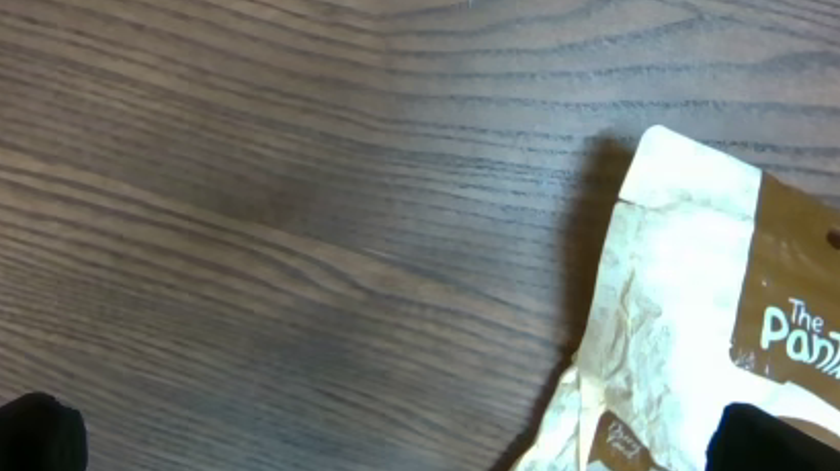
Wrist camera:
fingertip distance (the packet)	6.4 inches.
